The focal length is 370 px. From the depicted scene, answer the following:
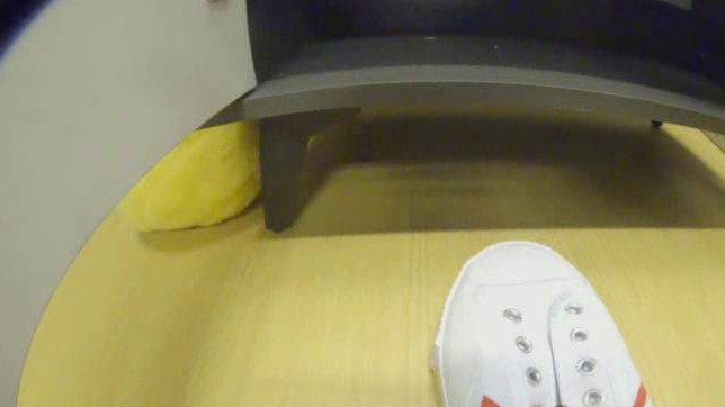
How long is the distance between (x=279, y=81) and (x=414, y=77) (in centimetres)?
8.4

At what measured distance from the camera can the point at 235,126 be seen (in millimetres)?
224

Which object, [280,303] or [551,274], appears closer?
[551,274]

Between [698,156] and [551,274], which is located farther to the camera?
[698,156]

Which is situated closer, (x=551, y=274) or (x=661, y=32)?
(x=551, y=274)

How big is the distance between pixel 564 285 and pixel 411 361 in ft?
0.294

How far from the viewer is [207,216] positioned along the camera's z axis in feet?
0.872

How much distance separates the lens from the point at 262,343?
0.189m

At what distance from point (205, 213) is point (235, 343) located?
0.117m

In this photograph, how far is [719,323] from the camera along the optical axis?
130mm

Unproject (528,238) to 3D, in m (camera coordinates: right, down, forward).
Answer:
(0.110, 0.025, 0.221)

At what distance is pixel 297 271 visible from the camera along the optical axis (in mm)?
232

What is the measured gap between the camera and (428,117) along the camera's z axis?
1.299ft

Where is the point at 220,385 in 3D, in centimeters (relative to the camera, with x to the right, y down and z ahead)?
(-9.0, 10.8, 17.1)

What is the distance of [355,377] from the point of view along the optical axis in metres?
0.164

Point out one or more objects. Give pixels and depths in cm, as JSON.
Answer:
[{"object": "dark bottom shelf", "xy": [515, 79], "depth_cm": 16.4}, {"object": "white shoe", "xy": [526, 394], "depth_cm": 10.9}, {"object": "wooden floor", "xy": [245, 351], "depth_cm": 18.7}]

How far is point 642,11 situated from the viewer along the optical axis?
0.923 ft
